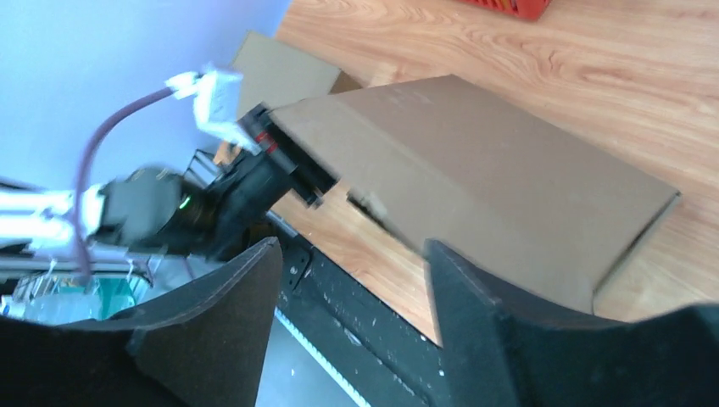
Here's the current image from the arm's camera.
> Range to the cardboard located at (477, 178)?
25.4 cm
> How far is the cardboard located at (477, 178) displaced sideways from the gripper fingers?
9.1 cm right
